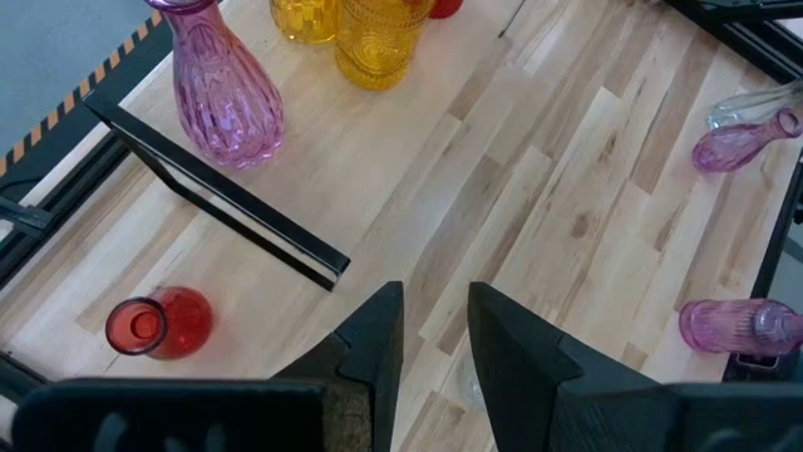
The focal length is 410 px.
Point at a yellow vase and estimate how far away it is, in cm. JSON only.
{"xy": [380, 24], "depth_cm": 25.7}
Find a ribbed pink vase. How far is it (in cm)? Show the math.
Location: (227, 93)
Opposite edges: (174, 90), (260, 66)
Size in pixels = √((260 - 174)² + (90 - 66)²) = 89 px
Real size ≈ 5.0 cm
Depth = focal length · real size / size in pixels = 410 · 5.0 / 89 = 23.0 cm
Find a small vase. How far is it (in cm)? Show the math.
Location: (732, 145)
Opposite edges: (742, 125), (752, 160)
Size in pixels = √((752 - 742)² + (160 - 125)²) = 36 px
Real size ≈ 4.7 cm
Depth = focal length · real size / size in pixels = 410 · 4.7 / 36 = 53.5 cm
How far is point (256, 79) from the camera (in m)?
0.246
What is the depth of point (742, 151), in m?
0.511
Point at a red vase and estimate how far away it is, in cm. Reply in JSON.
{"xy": [159, 322], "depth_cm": 31.1}
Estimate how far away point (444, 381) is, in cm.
43.9
